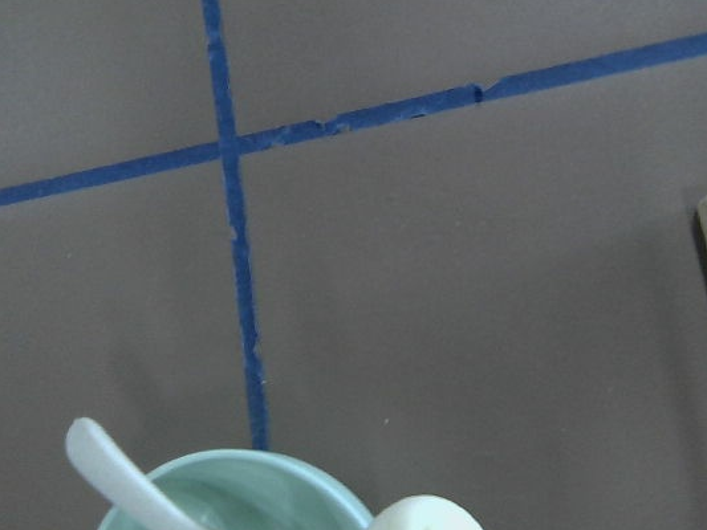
1. Give me the depth of point <458, 208>. No need to be exact. Reply in plain English.
Point <458, 208> sits about 28 centimeters away.
2. How far does point <671, 444> lie from the point of view of this shot? No need to be exact. Reply in plain English.
The depth is 25 centimeters.
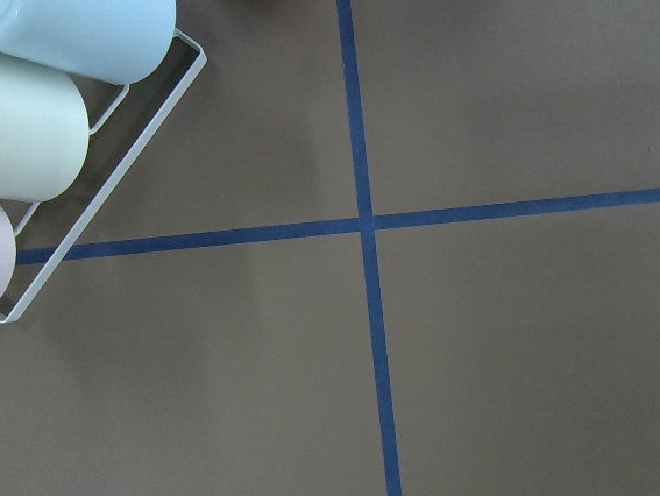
3. Give me the depth of point <541, 360>. No need to be exact. Reply in plain English.
Point <541, 360> sits about 37 centimeters away.
4. How far does point <648, 94> lie from the point of view of this shot? No need to be exact. Reply in plain English.
The depth is 38 centimeters.
